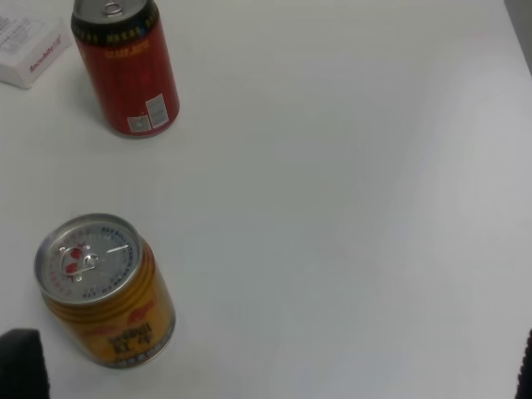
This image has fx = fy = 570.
find the forward offset of the gold can near [102, 287] from the fingertips along the gripper's pointing direction
A rough figure will do.
165 mm
Which side of the fingers is the gold can near [102, 287] on, and how far over? A rough figure will do.
Left 92 mm
